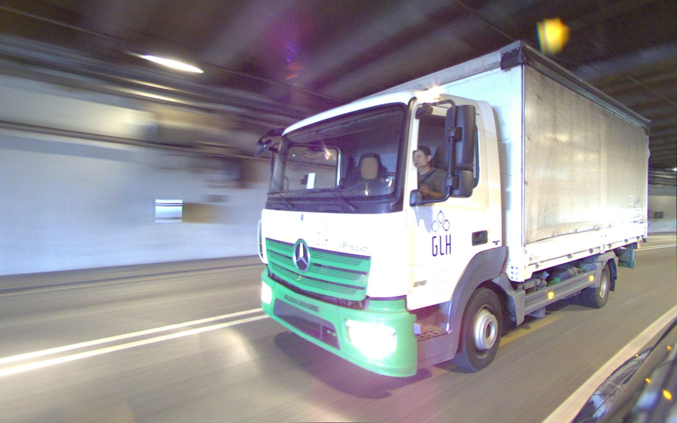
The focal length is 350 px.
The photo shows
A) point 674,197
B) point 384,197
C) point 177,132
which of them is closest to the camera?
point 384,197

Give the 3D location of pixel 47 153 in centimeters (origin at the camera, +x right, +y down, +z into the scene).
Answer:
(-610, -110, 746)

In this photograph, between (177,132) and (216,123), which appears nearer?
(177,132)

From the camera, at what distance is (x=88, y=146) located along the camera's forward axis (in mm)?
7923

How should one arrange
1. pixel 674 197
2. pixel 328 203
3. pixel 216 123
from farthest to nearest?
pixel 674 197, pixel 216 123, pixel 328 203

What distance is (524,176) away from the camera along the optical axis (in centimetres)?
357

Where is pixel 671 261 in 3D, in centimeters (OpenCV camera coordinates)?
(1005, 155, 1041)

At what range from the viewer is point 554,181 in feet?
12.6

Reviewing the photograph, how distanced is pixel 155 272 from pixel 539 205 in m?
7.07

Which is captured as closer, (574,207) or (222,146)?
(574,207)

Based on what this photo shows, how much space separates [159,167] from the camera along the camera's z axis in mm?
8860

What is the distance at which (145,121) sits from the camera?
8.44 meters

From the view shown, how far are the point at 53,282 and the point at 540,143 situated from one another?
7876 mm

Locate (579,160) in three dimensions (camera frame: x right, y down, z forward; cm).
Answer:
(300, -55, 428)

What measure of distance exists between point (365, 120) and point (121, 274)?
6329mm

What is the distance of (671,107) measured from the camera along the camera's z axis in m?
12.0

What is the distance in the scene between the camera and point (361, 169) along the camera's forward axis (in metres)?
4.93

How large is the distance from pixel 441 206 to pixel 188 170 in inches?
317

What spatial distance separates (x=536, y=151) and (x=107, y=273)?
311 inches

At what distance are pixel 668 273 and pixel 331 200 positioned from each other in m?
9.81

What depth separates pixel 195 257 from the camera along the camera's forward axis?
9.36 metres

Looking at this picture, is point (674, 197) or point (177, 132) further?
point (674, 197)

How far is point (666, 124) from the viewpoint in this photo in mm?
15285
